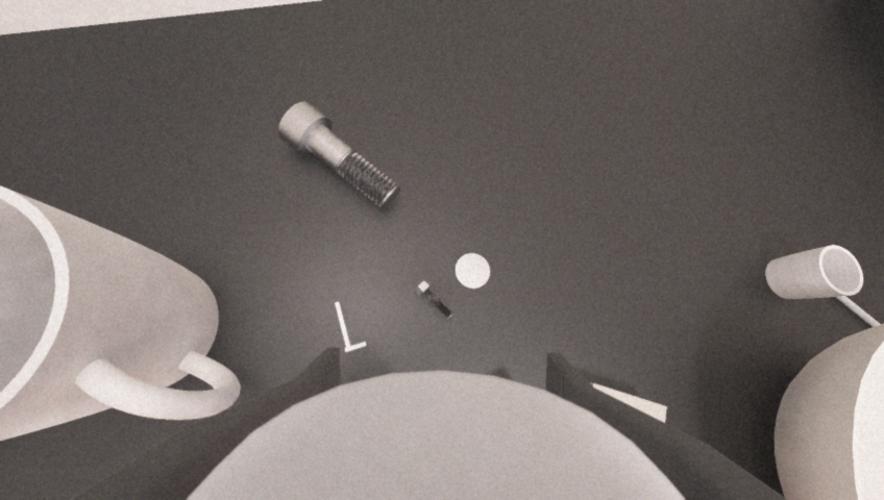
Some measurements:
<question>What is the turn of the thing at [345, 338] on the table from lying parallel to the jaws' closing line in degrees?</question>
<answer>71</answer>
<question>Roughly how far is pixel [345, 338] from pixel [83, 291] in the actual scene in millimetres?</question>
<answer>125</answer>
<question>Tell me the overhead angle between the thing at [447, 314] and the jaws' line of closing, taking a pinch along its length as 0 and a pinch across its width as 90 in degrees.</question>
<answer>44</answer>
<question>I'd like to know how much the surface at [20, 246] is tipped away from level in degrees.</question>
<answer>88</answer>
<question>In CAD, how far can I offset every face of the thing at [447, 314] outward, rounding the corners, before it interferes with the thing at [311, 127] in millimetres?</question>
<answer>55</answer>
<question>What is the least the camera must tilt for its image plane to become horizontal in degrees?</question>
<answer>17</answer>
